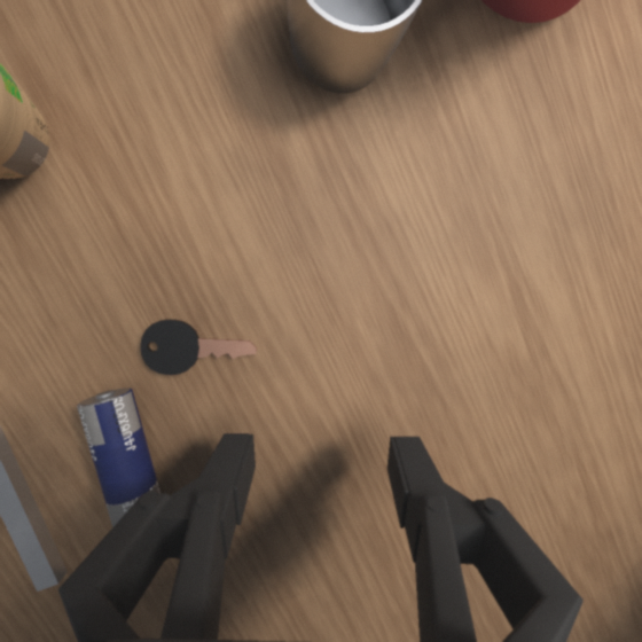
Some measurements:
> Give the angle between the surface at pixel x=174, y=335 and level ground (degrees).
0 deg
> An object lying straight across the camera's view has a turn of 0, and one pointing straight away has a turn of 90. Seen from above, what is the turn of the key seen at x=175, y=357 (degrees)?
5 deg
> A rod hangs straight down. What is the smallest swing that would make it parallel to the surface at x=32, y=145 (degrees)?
13 deg
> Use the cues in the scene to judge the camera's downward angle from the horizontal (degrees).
81 deg
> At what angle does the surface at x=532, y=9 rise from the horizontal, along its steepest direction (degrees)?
90 deg
